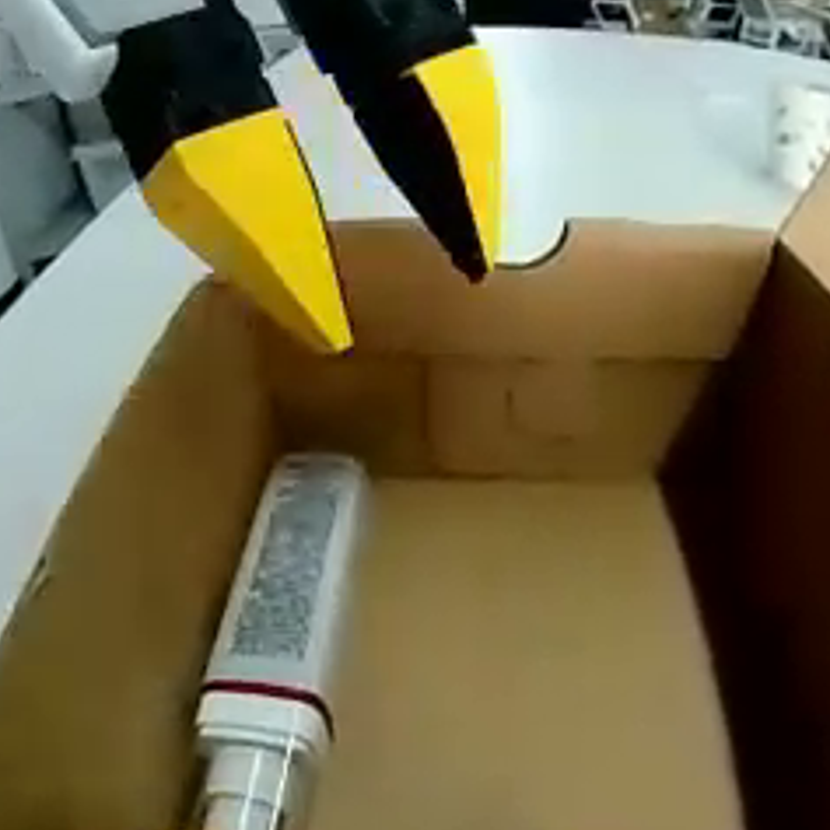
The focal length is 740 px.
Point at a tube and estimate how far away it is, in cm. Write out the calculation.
Location: (264, 702)
Endpoints: (212, 665), (329, 683)
Span in pixels = sqrt((329 - 212)**2 + (683 - 665)**2) = 118 px
Real span ~ 2.7 cm
Depth = focal length * real span / span in pixels = 740 * 2.7 / 118 = 16.9 cm
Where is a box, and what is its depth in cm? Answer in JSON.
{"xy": [779, 590], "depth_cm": 17.4}
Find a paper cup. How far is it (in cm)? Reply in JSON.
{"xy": [810, 110], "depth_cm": 42.5}
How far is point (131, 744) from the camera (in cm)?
13.0
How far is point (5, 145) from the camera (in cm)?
195.6
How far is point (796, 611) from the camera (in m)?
0.16
